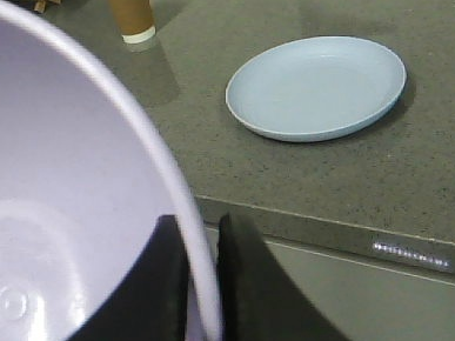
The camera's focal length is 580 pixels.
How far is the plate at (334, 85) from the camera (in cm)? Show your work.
True size ≈ 22.2 cm
Edges: (227, 104), (406, 74)
Size in pixels = sqrt((406 - 227)^2 + (104 - 74)^2) = 181 px
Distance = focal length * true size / size in pixels = 580 * 22.2 / 181 = 71.1 cm
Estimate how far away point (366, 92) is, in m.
0.73
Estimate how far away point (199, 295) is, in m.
0.10
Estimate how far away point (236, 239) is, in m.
0.10
